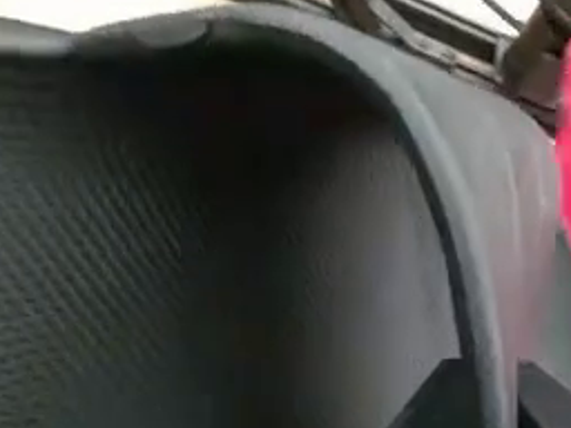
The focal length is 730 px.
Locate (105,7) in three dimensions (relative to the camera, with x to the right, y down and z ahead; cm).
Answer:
(-11.1, -13.0, 49.7)

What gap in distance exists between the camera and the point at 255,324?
0.462 ft

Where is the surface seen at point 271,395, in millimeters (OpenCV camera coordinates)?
(-2, 36, 142)

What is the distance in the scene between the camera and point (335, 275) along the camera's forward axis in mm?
141

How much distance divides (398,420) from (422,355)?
0.064m

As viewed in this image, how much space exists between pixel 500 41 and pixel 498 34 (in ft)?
0.041

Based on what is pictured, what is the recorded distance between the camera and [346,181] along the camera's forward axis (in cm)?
13.7

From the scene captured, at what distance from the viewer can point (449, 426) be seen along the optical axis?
0.077m

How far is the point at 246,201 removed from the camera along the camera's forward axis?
136mm

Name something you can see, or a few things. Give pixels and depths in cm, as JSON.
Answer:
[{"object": "strap", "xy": [442, 210], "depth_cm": 7.9}]

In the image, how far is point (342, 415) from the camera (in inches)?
5.61

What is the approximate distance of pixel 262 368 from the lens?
0.141m

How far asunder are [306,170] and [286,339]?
33 millimetres

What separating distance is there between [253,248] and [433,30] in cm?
47.4

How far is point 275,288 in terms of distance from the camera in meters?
0.141
